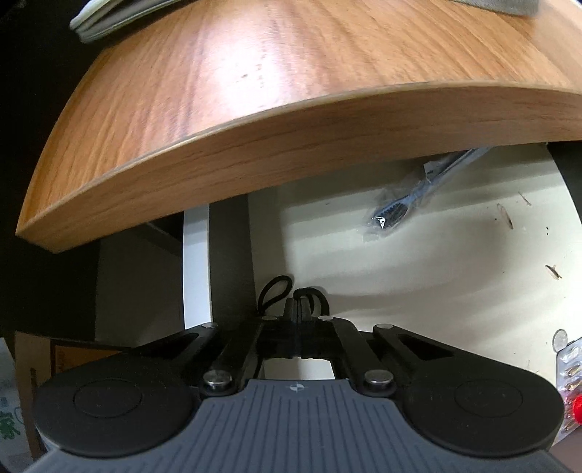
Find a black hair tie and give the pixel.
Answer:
[275,289]

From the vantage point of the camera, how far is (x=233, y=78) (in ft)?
0.232

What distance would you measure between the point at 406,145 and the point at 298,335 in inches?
3.22

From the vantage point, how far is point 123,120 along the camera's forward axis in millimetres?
77

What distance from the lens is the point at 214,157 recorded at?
0.219ft

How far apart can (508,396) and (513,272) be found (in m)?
0.172

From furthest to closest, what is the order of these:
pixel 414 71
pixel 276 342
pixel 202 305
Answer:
pixel 202 305, pixel 276 342, pixel 414 71

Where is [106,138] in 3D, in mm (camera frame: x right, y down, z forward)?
(-70, -37, 77)

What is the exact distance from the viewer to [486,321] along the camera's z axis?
0.160 m

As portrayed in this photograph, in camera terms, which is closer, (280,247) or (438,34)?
(438,34)

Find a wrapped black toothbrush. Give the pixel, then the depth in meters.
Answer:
(407,203), 0.191 meters

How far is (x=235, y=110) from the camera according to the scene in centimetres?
6.5

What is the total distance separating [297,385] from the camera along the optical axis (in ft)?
0.201

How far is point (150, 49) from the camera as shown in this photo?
9.9cm

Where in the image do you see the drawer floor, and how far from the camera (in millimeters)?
(473,254), 178 millimeters

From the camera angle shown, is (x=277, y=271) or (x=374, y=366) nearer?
(x=374, y=366)

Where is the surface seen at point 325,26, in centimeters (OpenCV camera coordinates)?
(0.9, -7.4, 7.4)

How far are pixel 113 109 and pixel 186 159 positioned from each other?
0.189ft

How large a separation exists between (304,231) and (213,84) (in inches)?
5.75

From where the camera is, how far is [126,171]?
0.066 meters
